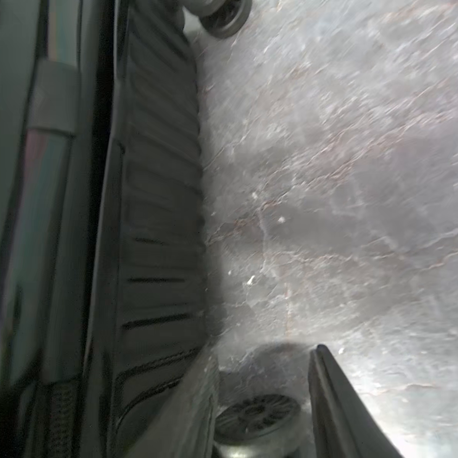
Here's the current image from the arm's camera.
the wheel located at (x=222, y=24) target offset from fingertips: 41 millimeters left, then 135 millimeters up, then 223 millimeters forward
